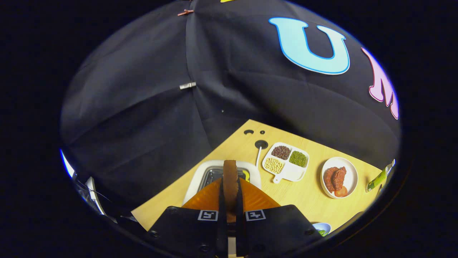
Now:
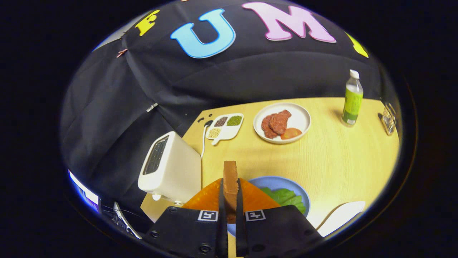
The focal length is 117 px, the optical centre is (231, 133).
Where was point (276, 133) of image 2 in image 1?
[334, 189]
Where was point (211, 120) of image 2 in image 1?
[264, 141]
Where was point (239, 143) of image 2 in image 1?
[300, 188]
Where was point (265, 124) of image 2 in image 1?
[328, 177]
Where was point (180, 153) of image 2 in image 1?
hidden
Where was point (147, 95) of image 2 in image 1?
[188, 69]
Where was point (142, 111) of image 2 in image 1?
[174, 85]
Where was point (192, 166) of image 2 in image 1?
hidden
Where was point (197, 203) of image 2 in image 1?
on the gripper
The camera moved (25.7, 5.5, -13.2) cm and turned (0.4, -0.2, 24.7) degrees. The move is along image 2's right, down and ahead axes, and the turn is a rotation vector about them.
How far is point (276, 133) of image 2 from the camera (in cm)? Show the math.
In image 1: (334, 189)
Lens distortion: too large to triangulate
Depth by eye ~ 36.3 cm
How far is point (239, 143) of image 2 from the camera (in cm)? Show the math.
In image 1: (300, 188)
Lens distortion: too large to triangulate
Depth by eye ~ 41.4 cm
